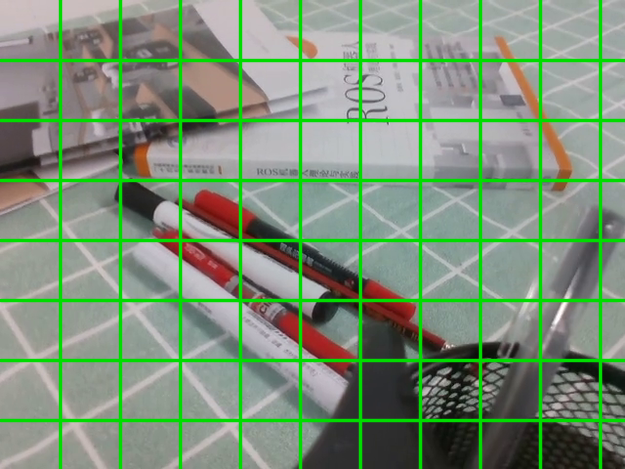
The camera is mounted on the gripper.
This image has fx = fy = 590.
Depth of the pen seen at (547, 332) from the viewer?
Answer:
13.9 centimetres
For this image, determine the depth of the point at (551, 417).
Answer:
15.2 centimetres
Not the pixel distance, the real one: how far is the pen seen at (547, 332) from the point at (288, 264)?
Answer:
17.7 centimetres
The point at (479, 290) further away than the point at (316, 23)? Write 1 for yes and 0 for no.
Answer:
0
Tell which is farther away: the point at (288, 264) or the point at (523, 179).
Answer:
the point at (523, 179)
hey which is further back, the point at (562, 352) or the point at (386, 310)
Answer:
the point at (386, 310)
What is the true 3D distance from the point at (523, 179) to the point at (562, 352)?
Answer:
23.5 centimetres
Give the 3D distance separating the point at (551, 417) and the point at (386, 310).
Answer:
13.0 centimetres
